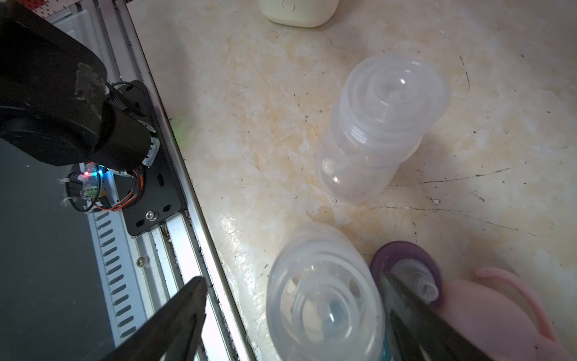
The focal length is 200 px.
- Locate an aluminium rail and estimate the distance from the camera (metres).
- <190, 187>, 0.25 metres
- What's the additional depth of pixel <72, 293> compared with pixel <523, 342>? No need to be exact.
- 0.08 metres
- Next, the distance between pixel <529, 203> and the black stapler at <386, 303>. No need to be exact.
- No black stapler in this image
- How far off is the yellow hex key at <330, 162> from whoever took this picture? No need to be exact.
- Yellow hex key not found
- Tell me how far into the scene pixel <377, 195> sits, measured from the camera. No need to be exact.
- 0.23 metres
